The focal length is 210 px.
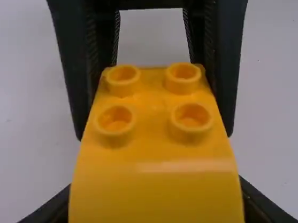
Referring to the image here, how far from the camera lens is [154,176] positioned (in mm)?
47

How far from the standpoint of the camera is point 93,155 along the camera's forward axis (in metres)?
0.051

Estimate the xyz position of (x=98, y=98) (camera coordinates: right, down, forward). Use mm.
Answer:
(-15, -4, 63)

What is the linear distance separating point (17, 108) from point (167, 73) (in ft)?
0.369

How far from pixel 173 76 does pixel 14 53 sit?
0.518 feet

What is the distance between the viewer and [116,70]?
6.7 centimetres

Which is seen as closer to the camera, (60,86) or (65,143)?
(65,143)

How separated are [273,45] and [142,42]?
11.5cm

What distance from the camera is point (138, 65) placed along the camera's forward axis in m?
0.160

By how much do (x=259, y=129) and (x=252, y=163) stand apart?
2.5cm

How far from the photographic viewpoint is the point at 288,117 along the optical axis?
0.426 feet

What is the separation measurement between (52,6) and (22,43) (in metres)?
0.146

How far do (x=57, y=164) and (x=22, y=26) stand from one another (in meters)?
0.151

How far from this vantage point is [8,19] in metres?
0.200

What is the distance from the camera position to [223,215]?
1.78 inches

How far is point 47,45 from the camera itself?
175mm

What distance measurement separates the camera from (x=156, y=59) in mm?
164

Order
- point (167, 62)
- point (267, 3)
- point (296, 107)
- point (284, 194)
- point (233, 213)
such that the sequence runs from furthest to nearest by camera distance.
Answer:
point (267, 3)
point (167, 62)
point (296, 107)
point (284, 194)
point (233, 213)

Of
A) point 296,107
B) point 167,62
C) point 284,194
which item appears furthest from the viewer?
point 167,62

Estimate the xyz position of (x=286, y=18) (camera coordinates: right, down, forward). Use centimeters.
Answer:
(14.4, -9.8, 20.8)

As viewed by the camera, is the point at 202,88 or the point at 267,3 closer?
the point at 202,88

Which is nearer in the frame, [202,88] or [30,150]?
[202,88]

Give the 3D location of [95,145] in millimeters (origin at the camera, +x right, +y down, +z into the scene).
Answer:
(-13, 9, 53)
